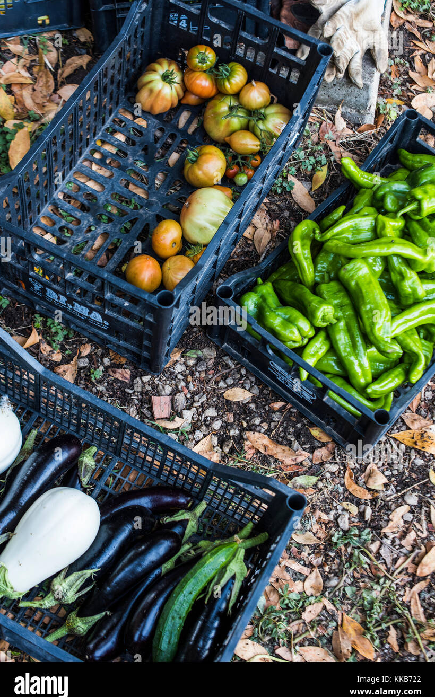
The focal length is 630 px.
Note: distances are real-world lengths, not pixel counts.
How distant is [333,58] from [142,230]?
1723 mm

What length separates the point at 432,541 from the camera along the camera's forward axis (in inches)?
122

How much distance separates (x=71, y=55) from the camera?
401 cm

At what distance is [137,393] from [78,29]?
2.48 m

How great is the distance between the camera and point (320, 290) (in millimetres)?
3231

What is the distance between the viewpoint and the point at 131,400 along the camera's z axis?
3.25 meters

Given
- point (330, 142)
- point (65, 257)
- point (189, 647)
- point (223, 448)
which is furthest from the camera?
point (330, 142)

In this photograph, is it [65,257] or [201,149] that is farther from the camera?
[201,149]

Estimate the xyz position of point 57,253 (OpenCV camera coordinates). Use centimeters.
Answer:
(-68, -40, 268)

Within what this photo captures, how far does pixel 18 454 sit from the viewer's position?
2.67 meters

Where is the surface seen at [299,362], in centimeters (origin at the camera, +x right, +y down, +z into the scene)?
(39, 7, 302)

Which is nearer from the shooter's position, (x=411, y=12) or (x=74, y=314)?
(x=74, y=314)

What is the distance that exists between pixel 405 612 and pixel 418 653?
0.17 meters

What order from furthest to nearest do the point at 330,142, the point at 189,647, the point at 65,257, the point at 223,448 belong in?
the point at 330,142
the point at 223,448
the point at 65,257
the point at 189,647

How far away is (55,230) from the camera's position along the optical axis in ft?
10.9

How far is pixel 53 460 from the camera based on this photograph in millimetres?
2580

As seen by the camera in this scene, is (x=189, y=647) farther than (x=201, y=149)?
No

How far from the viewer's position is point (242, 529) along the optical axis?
2.68 metres

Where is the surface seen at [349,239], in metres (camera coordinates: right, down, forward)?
(0.69, -0.57, 3.30)

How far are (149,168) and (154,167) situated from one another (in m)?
0.03

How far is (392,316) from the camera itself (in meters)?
3.21

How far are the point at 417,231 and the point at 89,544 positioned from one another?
2225mm
